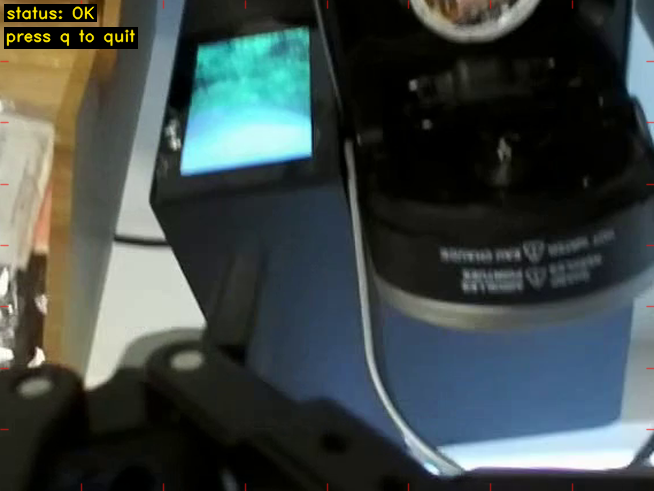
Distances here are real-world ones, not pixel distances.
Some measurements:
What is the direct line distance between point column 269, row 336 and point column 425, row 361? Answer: 3.1 inches
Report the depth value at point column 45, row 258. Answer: 14.1 inches
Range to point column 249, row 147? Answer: 13.7 inches
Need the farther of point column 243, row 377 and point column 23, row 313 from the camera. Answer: Point column 23, row 313
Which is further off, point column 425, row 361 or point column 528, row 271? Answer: Point column 425, row 361
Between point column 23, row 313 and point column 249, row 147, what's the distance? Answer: 4.7 inches
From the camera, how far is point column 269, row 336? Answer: 16.0 inches
